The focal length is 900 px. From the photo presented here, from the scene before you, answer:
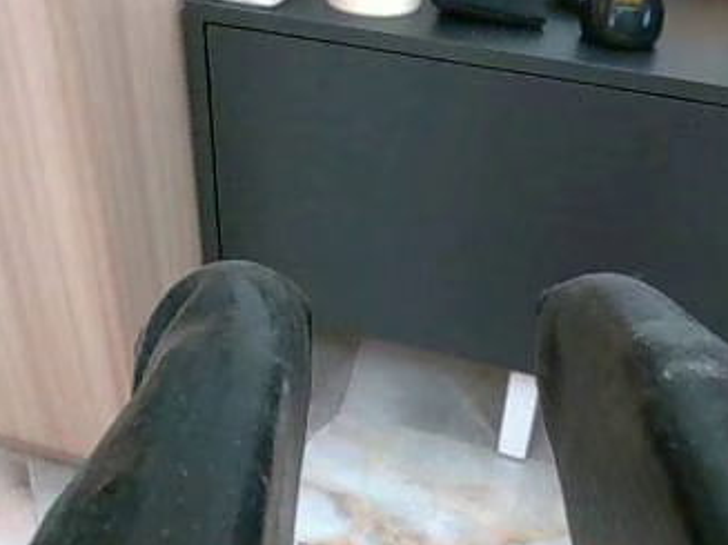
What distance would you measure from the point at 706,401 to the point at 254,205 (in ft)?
2.821

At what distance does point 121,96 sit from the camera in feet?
2.516

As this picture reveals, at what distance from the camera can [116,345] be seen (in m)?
0.845

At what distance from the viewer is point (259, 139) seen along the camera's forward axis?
868mm

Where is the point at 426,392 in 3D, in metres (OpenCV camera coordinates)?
(0.085, 0.164, 1.202)

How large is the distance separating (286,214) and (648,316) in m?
0.836

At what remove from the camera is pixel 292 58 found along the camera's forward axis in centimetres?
81.6

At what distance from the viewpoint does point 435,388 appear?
3.972 ft

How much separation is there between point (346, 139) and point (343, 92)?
45 mm

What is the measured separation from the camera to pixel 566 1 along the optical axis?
84.9cm

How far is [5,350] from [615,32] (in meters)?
0.656

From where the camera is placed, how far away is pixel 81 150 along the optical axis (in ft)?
2.417

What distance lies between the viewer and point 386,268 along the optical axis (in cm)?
90.0

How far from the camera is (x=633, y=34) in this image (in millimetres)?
770

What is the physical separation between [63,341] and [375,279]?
31.3 cm

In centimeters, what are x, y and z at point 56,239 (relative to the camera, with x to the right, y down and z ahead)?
(-27.2, -2.9, 79.8)

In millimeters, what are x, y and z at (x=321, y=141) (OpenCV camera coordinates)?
(-40, -123, 850)

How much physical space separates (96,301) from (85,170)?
136mm
